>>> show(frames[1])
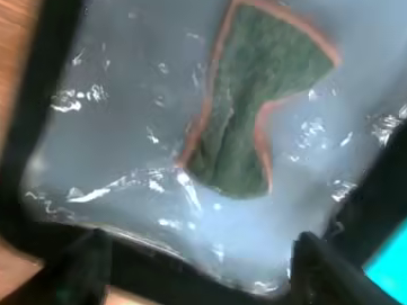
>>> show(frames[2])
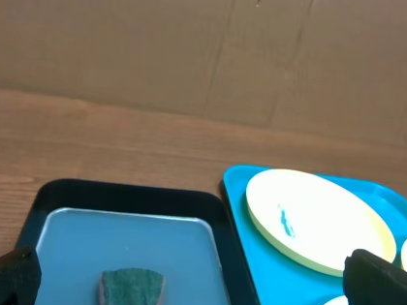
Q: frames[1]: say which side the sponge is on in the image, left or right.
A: right
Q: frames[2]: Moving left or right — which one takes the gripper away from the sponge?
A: right
